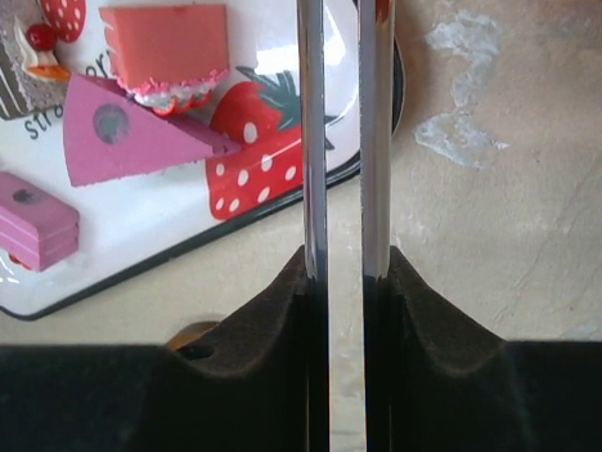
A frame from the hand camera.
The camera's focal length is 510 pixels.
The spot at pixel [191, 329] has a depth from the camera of 12.4 in.
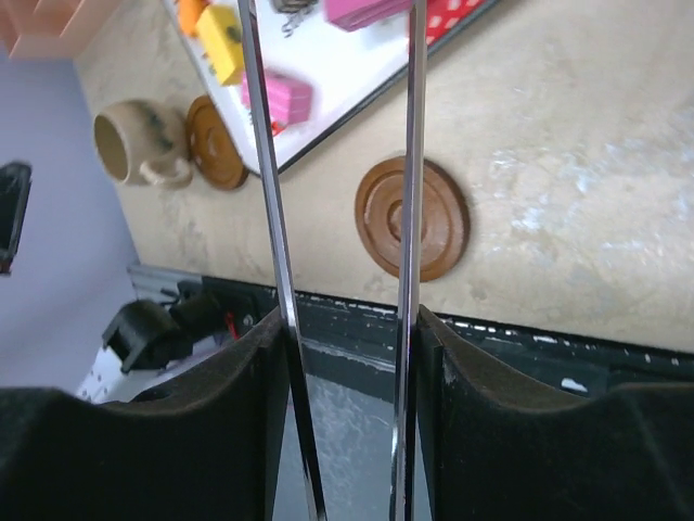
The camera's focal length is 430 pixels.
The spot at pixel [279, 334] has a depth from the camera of 4.5 in.
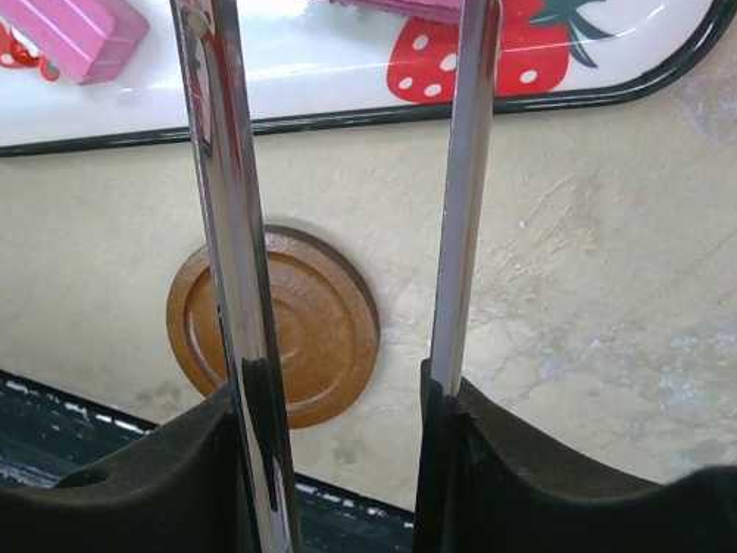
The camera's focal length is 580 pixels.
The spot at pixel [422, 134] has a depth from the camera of 10.1 in.
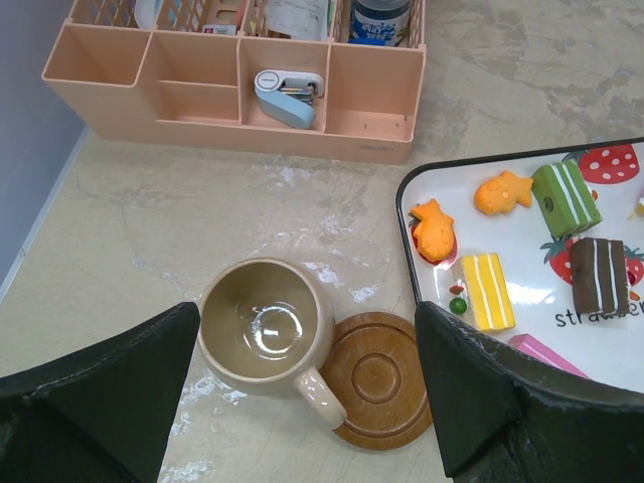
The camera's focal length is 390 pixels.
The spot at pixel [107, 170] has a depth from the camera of 15.8 in.
